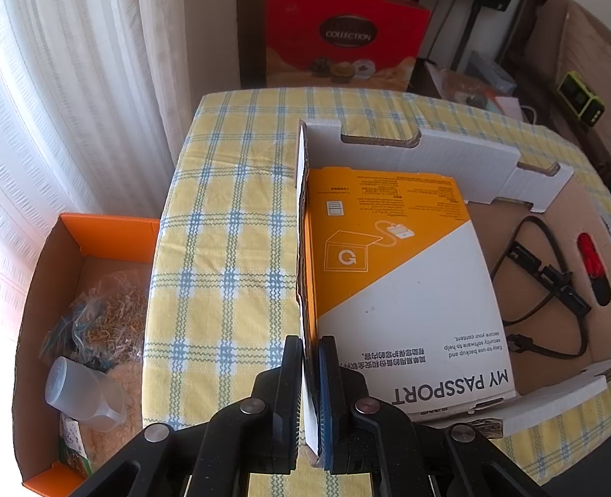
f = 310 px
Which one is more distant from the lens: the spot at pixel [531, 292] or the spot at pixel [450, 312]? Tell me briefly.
The spot at pixel [531, 292], it's more distant.
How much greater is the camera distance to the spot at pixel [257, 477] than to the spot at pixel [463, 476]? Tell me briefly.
Just about 83 millimeters.
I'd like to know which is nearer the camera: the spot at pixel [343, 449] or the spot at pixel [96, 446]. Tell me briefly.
The spot at pixel [343, 449] is closest.
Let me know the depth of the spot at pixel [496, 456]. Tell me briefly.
It's 52 millimeters away.
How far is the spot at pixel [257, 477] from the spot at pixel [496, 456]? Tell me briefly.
The distance is about 130 millimeters.
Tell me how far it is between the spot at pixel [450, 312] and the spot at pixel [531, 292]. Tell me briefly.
Looks like 122 millimeters.
